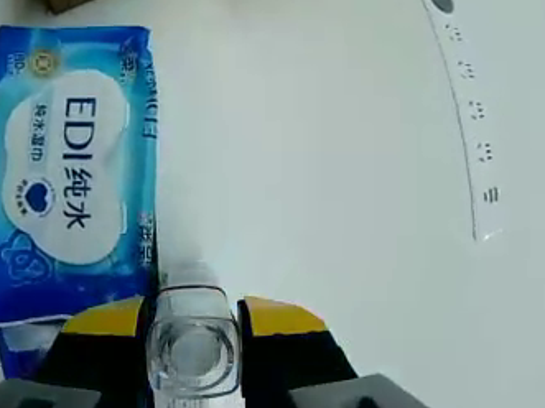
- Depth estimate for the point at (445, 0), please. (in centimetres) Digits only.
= 30.5
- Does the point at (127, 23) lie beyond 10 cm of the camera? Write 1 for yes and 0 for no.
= 1
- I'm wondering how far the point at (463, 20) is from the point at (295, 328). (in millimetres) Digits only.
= 381
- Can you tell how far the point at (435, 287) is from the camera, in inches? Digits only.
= 10.7
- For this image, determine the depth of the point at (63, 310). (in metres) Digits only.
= 0.159
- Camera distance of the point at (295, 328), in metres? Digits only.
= 0.096
